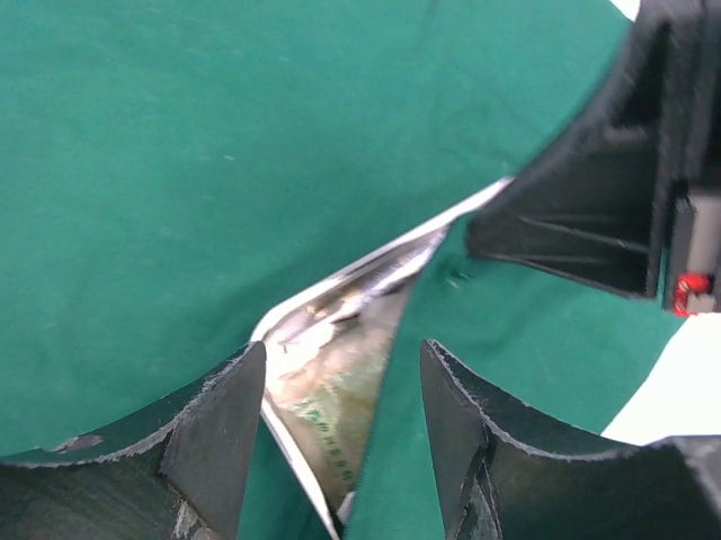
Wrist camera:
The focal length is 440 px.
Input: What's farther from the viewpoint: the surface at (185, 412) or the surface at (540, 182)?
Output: The surface at (540, 182).
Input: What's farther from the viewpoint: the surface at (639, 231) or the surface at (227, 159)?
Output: The surface at (227, 159).
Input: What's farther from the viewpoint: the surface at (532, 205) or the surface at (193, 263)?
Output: The surface at (193, 263).
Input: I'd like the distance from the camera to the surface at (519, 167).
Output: 0.326 meters.
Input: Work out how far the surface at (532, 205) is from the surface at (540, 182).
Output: 0.011 meters.
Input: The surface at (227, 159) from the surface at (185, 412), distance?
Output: 0.174 meters.
